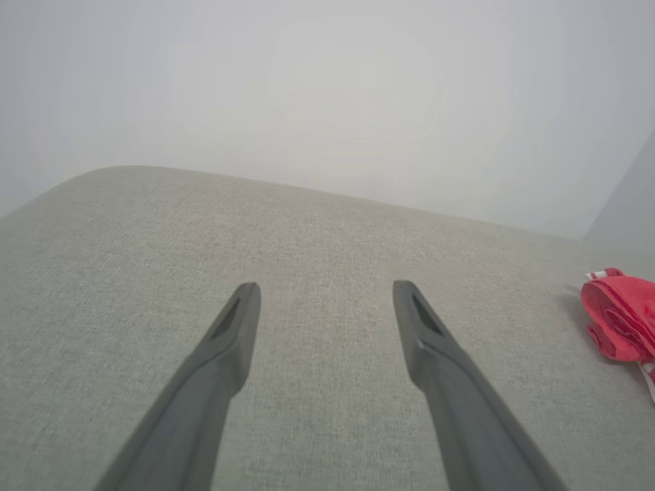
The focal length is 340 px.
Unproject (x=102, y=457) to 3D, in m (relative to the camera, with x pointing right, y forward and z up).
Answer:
(-0.117, 0.174, -0.111)

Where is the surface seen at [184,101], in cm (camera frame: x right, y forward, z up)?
(-27.3, 62.6, 27.7)

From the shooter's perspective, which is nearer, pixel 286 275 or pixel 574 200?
pixel 286 275

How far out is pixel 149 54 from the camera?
0.583 meters

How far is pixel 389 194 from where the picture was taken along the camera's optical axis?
0.719m

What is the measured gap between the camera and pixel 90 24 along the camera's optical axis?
1.822ft

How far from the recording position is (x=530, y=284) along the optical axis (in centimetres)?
35.7

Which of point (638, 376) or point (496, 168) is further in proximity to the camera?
point (496, 168)

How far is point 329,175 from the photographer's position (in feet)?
2.292

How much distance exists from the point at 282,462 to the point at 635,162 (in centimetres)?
86.5

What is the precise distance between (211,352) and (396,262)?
289 millimetres

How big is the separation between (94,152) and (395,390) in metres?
0.756

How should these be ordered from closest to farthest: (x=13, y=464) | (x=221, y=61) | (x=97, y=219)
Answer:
(x=13, y=464)
(x=97, y=219)
(x=221, y=61)

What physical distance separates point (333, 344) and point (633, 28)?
76.0cm

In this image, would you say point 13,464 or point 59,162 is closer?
point 13,464

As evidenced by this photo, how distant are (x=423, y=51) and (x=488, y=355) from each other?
531 millimetres

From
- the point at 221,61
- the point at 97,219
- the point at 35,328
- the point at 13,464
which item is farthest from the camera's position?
the point at 221,61

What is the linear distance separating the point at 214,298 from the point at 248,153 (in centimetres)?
47.4

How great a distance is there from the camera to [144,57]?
58.6 centimetres

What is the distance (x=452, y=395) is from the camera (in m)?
0.067

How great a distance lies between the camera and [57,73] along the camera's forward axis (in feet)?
1.966

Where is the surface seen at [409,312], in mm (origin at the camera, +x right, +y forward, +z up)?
(22, 89, -18)

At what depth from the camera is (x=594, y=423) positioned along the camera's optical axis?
23.4cm
